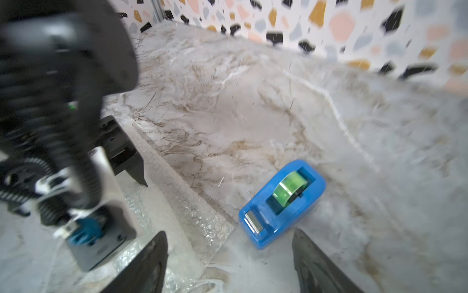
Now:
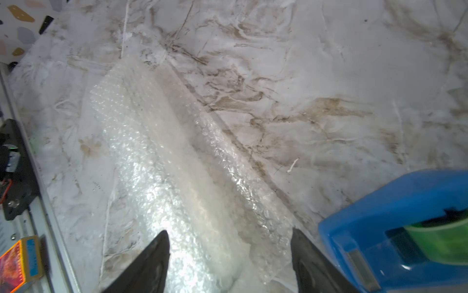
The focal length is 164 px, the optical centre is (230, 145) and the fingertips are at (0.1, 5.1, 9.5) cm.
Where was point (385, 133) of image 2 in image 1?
[269, 155]
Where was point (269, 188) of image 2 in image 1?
[203, 199]
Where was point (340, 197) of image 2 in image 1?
[249, 195]
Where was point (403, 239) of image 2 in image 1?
[273, 201]
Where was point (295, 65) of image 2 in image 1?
[219, 125]
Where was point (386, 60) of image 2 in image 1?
[264, 121]
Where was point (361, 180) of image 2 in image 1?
[260, 183]
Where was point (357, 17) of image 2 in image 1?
[249, 102]
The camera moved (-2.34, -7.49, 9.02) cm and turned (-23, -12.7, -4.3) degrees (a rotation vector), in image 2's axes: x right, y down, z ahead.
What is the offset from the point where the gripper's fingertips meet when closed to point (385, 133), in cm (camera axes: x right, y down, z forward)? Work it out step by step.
In image 1: (269, 155)
Lens distortion: small
Without the rotation = (269, 155) rotated by (23, 12.7, 4.3) degrees = (316, 90)
Parallax in x = 316 - 385 = -69 px
Pixels from centre = 316 - 230 = 86 px
Depth = (focal length * move right - pixels from centre * move ahead) / parallax = (164 * (-2.34) - 86 * 9.02) / (-69) = (-383.76 - 775.72) / (-69) = -1159.48 / (-69) = 16.8 cm
Right of the camera = (x - centre x) * depth / focal length = (385 - 230) * 16.8 / 164 = 15.9 cm
Down from the camera = (y - centre y) * depth / focal length = (133 - 145) * 16.8 / 164 = -1.2 cm
Offset = (right, down, depth) - fingertips = (15.9, -1.2, 16.8) - (0.1, 5.1, 9.5) = (15.8, -6.3, 7.3) cm
Is that point where the fingertips would close? no
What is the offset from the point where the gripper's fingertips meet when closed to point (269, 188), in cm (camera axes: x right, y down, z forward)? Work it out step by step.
In image 1: (203, 199)
Lens distortion: small
Without the rotation = (203, 199) rotated by (23, 12.7, 4.3) degrees = (239, 130)
Parallax in y = 130 - 188 = -58 px
Pixels from centre = 130 - 145 = -15 px
Depth = (focal length * move down - pixels from centre * move ahead) / parallax = (164 * (-7.49) - (-15) * 9.02) / (-58) = (-1228.36 - (-135.3)) / (-58) = -1093.06 / (-58) = 18.8 cm
Right of the camera ≈ 4.5 cm
Down from the camera ≈ 4.6 cm
Offset = (right, down, depth) - fingertips = (4.5, 4.6, 18.8) - (0.1, 5.1, 9.5) = (4.4, -0.5, 9.3) cm
Is that point where the fingertips would close? no
